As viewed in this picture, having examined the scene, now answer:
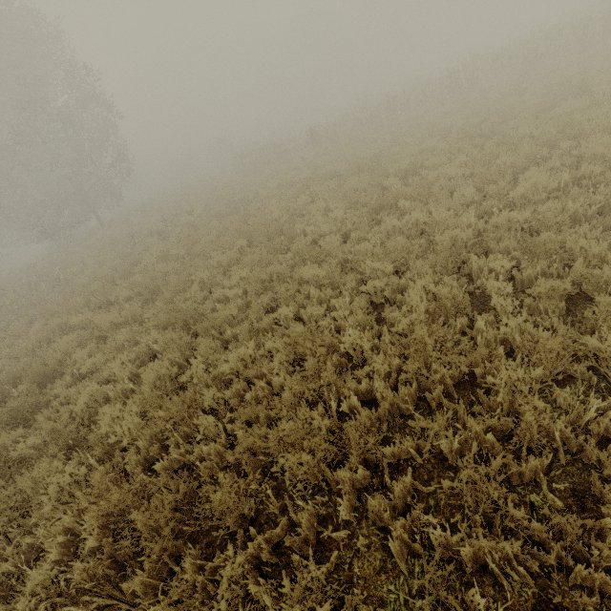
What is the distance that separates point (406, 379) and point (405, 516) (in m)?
1.39

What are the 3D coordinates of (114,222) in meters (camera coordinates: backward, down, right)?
(-27.94, -7.55, -17.50)

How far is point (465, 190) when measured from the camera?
7410 millimetres

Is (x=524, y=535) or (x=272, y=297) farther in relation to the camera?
(x=272, y=297)

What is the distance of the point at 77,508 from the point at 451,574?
391cm

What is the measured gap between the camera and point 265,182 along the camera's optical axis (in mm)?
19359

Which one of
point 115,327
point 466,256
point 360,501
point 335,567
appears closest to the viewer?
point 335,567

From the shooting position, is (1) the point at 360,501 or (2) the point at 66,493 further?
(2) the point at 66,493

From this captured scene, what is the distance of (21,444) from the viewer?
482cm

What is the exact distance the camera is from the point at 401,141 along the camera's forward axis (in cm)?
1463

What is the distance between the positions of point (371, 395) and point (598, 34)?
95.3ft

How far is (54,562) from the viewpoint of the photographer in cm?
353

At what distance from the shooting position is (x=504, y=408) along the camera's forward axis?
9.90 ft

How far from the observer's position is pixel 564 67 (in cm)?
1456

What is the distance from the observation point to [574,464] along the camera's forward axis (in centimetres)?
270

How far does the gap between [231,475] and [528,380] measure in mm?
3352

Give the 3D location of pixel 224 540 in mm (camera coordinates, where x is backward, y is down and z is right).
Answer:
(-3197, 2463, -844)

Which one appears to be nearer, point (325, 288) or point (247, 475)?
point (247, 475)

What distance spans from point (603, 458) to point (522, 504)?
73 cm

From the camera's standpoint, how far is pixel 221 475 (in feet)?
11.5

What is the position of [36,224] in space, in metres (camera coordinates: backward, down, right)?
(-24.59, -6.49, -21.63)

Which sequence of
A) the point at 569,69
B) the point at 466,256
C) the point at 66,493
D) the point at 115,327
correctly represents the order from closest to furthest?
the point at 66,493, the point at 466,256, the point at 115,327, the point at 569,69
